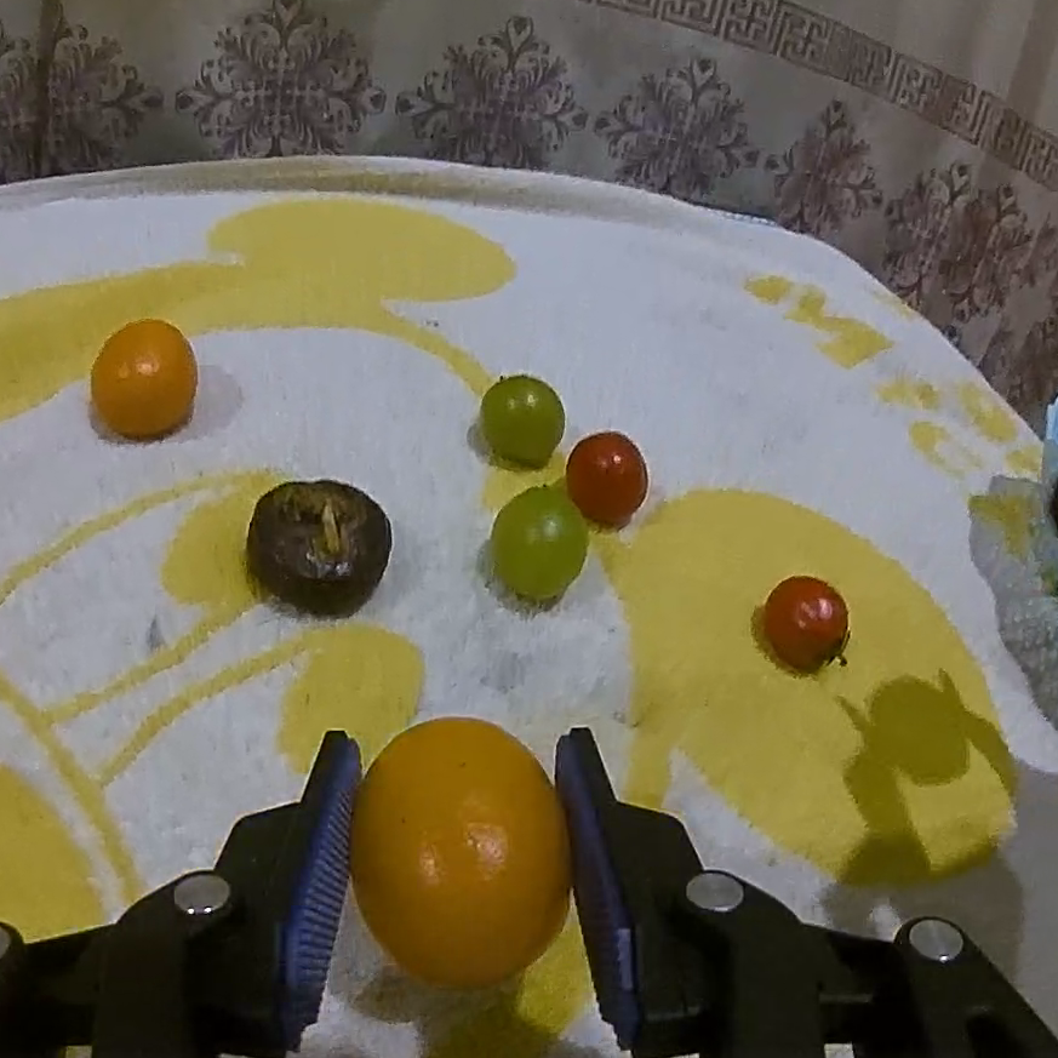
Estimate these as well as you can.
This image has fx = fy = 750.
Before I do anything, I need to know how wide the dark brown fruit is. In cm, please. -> 3.9 cm
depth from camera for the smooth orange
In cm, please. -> 10.0 cm
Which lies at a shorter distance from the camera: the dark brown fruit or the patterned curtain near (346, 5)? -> The dark brown fruit
